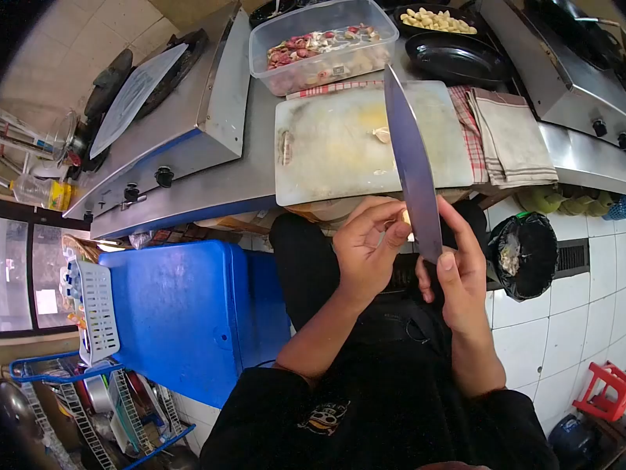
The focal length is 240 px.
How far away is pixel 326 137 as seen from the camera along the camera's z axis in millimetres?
406

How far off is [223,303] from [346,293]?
0.438 metres

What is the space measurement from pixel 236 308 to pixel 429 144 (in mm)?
618

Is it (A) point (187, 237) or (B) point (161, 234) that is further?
(A) point (187, 237)

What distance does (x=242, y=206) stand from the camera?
0.625 m

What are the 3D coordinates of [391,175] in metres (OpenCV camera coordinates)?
(0.128, -0.099, 0.372)

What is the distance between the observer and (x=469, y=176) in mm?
335

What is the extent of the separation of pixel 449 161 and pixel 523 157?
16.4cm

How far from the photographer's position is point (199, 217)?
0.614 m

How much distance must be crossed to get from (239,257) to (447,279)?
0.606m

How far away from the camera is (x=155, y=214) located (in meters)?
0.584

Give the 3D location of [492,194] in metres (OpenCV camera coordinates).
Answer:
(0.438, -0.105, 0.463)

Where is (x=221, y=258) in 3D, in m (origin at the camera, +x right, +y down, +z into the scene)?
(-0.246, 0.062, 0.610)

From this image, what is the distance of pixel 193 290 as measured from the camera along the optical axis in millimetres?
630

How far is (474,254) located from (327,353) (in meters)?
0.251

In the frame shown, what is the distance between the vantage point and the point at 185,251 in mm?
650

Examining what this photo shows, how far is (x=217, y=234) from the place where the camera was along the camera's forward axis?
1.028 meters

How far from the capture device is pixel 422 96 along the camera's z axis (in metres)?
0.362

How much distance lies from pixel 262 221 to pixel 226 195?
0.229 metres
